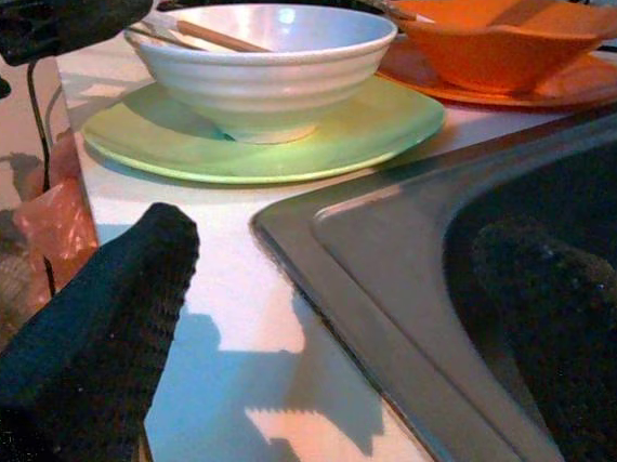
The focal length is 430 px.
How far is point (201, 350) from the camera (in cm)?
14.6
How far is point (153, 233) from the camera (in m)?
0.08
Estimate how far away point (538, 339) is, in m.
0.08
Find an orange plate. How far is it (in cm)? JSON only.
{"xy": [592, 80], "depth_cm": 33.1}
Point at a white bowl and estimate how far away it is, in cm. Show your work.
Pixel: (261, 96)
Endpoints: (151, 73), (372, 73)
Apparent span = 372 - 151 = 221 px
Physical span ~ 12.0 cm
Distance = focal length * physical span / apparent span = 430 * 12.0 / 221 = 23.3 cm
